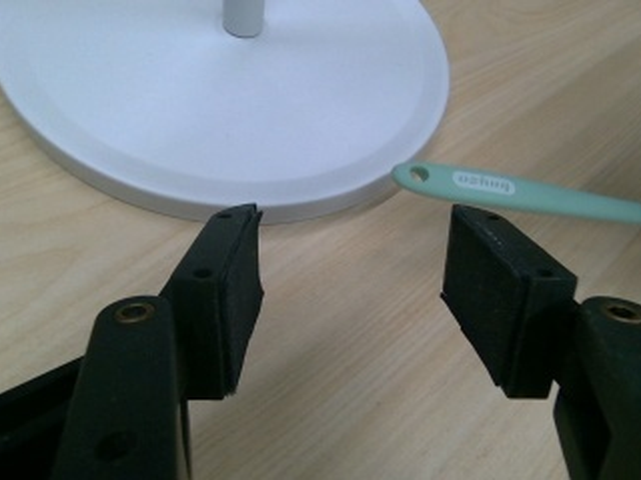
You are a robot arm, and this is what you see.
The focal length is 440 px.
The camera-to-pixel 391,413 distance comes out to 5.7 in.
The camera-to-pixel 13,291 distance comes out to 5.6 in.
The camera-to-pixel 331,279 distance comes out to 6.5 in.
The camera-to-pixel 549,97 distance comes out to 9.7 in.
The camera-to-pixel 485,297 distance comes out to 3.5 in.
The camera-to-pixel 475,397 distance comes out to 6.0 in.
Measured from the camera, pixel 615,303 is 2.9 in away.
